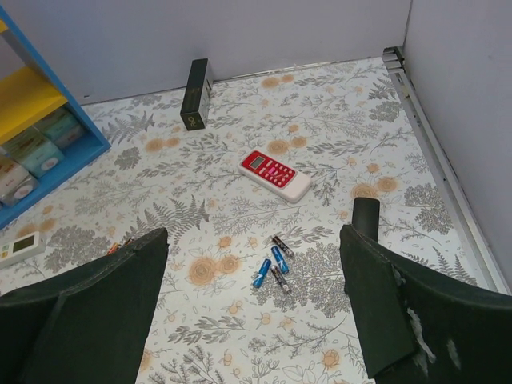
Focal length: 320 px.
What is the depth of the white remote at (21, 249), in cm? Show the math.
Real size ≈ 3.7 cm
Endpoints: (17, 239), (25, 258)
Size in the image = sqrt((25 - 17)^2 + (258 - 239)^2) = 21 px
Depth = focal length * real size / size in the image = 320 * 3.7 / 21 = 56.4 cm
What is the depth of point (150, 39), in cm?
69.3
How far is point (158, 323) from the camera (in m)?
0.439
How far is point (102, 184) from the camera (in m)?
0.618
